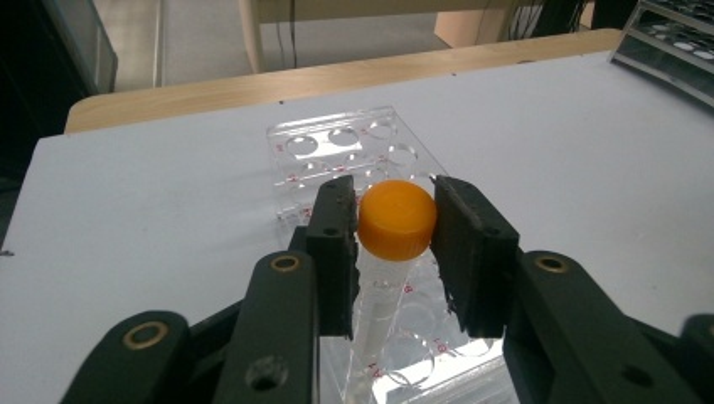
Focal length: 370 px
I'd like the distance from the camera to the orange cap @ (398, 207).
About 3.4 inches.
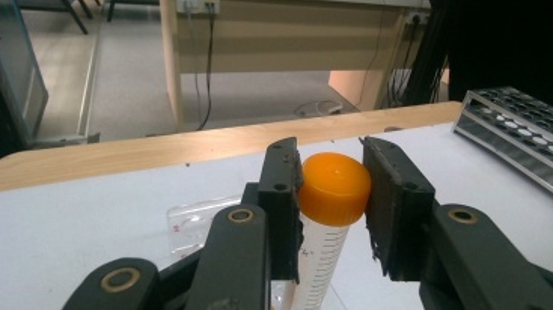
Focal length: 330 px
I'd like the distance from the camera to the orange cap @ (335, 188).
About 3.8 inches.
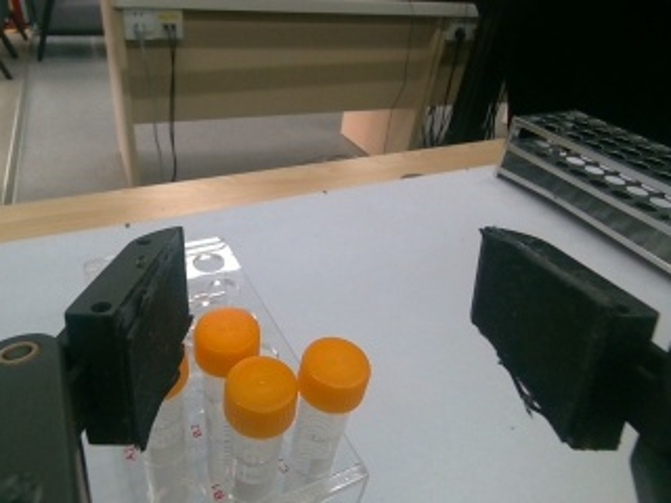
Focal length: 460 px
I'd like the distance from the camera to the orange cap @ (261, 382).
About 5.0 inches.
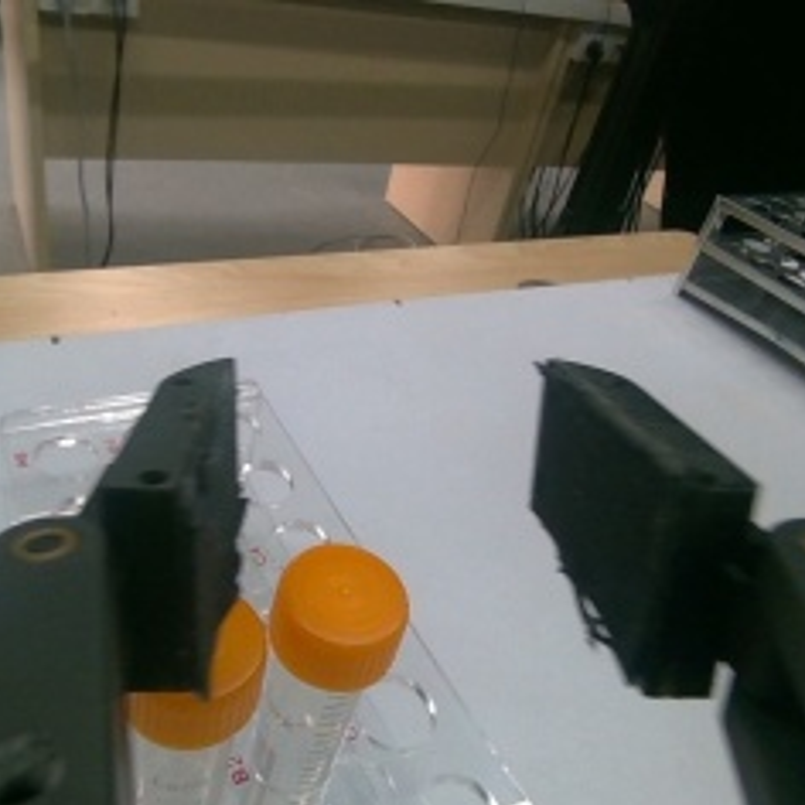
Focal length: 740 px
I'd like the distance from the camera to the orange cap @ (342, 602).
About 4.4 inches.
